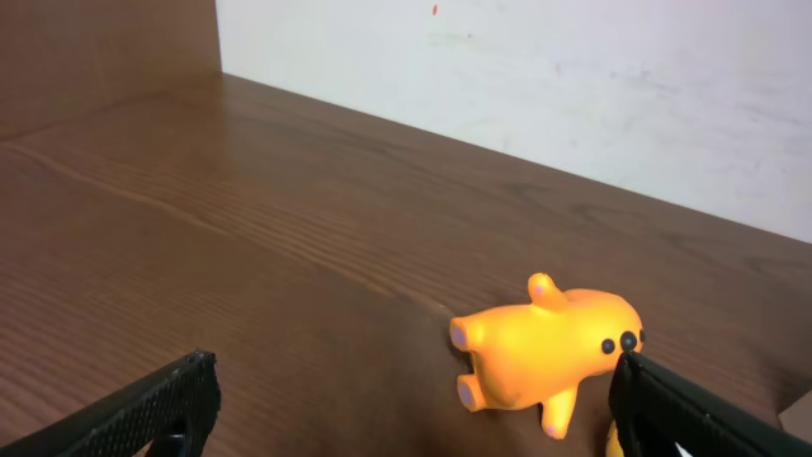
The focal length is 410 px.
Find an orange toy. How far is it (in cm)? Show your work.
Pixel: (546, 343)
Edge pixels: (450, 322), (604, 372)
Apparent size = sqrt((604 - 450)**2 + (372 - 322)**2) = 162 px
Real size ~ 10.6 cm
Depth = focal length * real size / apparent size = 410 * 10.6 / 162 = 26.8 cm
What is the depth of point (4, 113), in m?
0.443
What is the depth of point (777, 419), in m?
0.305
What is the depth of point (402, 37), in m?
0.576
